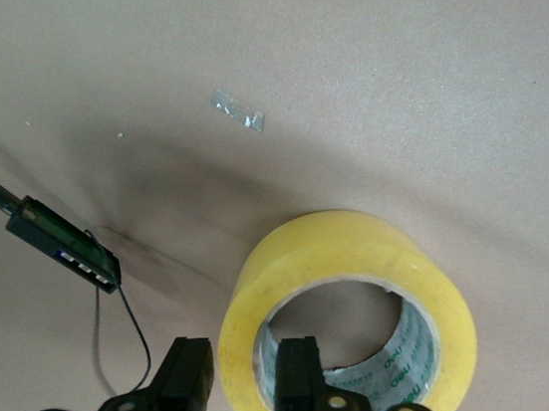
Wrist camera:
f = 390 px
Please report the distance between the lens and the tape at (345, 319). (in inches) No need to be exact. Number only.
8
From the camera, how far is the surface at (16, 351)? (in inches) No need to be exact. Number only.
9
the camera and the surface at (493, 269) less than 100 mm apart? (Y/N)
N
